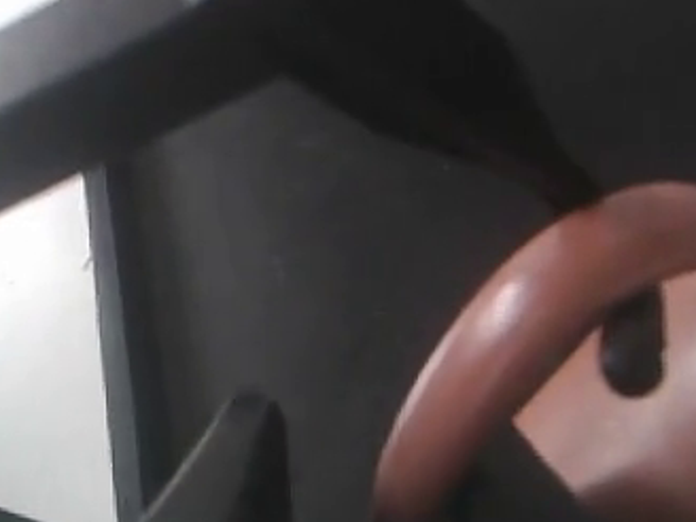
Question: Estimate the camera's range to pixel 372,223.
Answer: About 24.8 cm.

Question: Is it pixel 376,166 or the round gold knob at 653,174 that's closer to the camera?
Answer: Not found.

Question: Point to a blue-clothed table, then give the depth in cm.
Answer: Not visible.

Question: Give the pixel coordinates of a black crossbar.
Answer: 85,96

